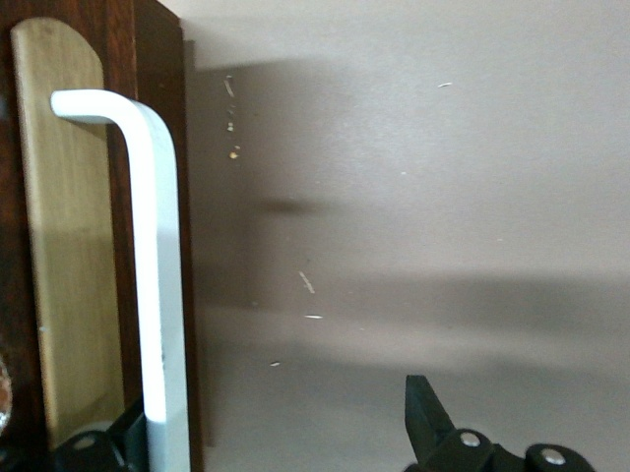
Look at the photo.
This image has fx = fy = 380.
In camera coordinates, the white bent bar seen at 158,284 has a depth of 4.5 inches.
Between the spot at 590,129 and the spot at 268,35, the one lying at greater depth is the spot at 268,35.
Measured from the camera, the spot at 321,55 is 9.3 inches away.
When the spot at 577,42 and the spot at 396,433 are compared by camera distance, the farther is the spot at 396,433.
